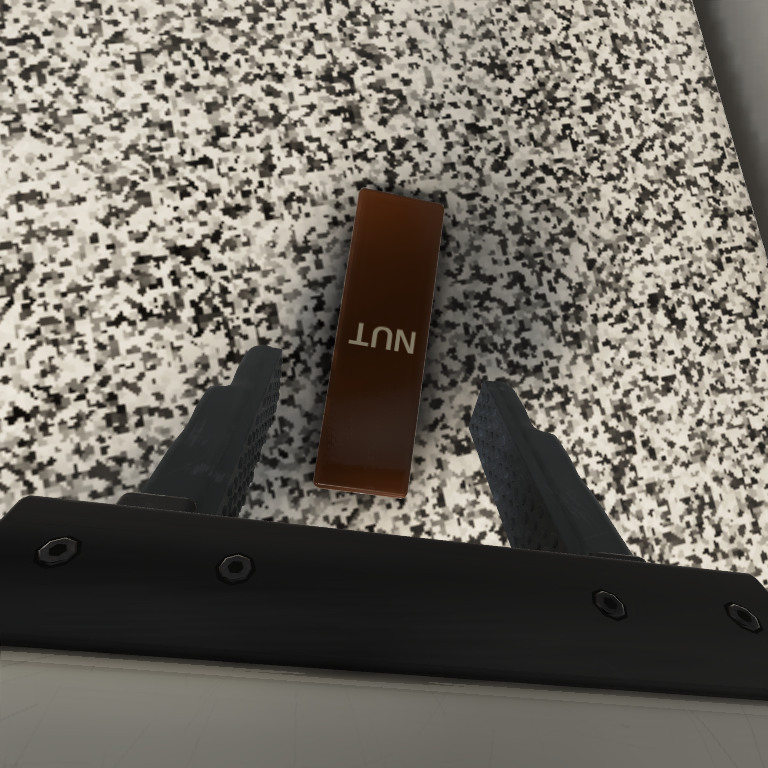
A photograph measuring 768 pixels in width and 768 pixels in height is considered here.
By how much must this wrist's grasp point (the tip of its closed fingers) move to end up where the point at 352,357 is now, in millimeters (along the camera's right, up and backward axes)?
(-11, 12, -18)

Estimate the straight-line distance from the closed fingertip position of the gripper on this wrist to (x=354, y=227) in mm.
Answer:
70

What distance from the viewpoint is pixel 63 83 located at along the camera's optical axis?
184mm

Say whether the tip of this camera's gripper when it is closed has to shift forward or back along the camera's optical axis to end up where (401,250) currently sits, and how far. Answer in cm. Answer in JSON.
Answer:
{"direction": "forward", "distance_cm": 2.6}

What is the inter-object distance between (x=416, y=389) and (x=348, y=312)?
40 mm

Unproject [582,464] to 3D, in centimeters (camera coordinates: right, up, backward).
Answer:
(8.6, -3.5, -19.6)

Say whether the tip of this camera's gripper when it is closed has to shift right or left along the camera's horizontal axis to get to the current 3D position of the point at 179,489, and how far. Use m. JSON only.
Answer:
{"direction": "left", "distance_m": 0.036}

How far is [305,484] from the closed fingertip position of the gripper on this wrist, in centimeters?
5.5

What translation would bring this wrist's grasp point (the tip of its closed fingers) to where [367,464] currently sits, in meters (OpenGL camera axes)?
(-0.005, -0.028, -0.015)

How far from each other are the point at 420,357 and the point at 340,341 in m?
0.03

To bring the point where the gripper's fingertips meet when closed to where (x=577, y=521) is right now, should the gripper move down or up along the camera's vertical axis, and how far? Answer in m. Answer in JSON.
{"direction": "down", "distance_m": 0.027}

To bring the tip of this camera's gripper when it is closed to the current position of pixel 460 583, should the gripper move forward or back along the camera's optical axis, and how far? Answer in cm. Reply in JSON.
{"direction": "back", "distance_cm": 9.2}

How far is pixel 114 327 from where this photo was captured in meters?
0.18

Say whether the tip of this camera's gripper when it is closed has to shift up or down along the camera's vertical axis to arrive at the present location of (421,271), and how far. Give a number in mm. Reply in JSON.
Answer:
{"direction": "up", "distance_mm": 47}

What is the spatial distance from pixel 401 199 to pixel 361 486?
0.11 metres

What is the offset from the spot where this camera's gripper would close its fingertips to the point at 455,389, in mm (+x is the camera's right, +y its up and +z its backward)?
(32, 0, -39)

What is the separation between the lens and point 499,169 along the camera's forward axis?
0.21 metres

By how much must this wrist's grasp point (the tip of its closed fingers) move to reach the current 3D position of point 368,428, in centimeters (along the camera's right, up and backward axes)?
(-0.5, -1.5, -1.6)

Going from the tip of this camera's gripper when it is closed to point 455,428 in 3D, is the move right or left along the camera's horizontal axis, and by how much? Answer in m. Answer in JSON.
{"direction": "right", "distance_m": 0.031}

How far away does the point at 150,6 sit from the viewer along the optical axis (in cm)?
19.3
